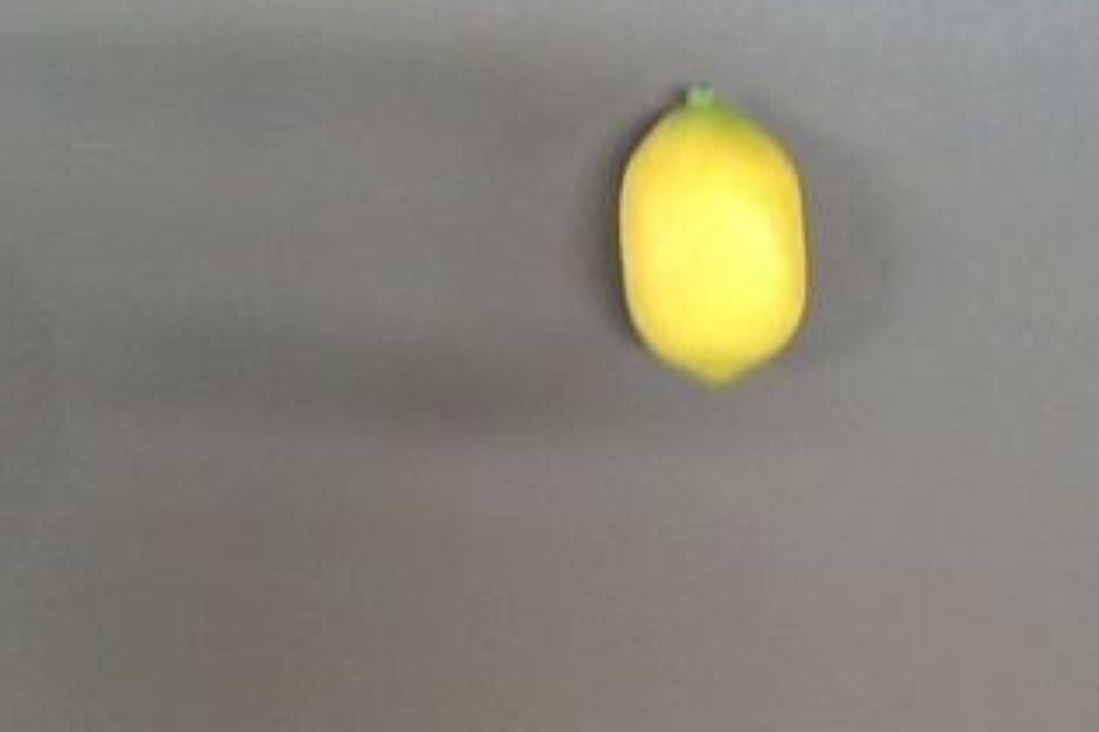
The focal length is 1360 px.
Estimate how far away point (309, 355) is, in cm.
48.8
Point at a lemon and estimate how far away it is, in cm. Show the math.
Position in the image: (708, 190)
Endpoints: (714, 99), (714, 380)
Size in the image = 380 - 99 = 281 px
True size ≈ 8.8 cm
Distance = focal length · true size / size in the image = 1360 · 8.8 / 281 = 42.6 cm
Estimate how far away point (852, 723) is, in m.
0.521
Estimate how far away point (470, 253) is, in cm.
47.4
